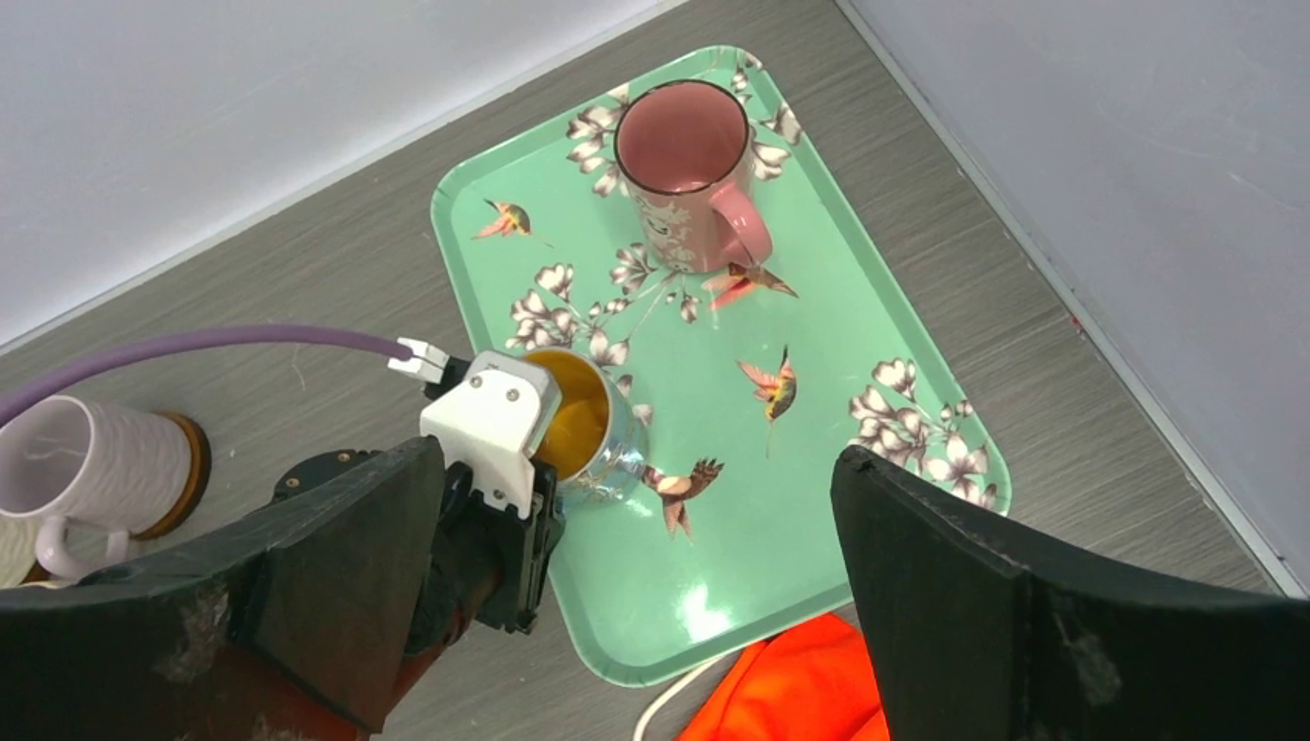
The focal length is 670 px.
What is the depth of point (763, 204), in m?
0.529
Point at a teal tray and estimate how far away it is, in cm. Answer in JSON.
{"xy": [671, 598], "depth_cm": 45.6}
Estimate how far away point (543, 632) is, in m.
0.470
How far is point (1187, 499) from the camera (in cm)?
41.8
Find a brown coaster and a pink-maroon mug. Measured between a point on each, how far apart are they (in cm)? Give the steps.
Brown coaster: pixel (203, 459), depth ≈ 55.4 cm
Pink-maroon mug: pixel (685, 135), depth ≈ 45.2 cm
Difference in the image plane ≈ 46.0 cm
Depth difference = 55.4 − 45.2 = 10.2 cm
Distance = √(difference in the image plane² + depth difference²) = √(46.0² + 10.2²) = 47.1 cm
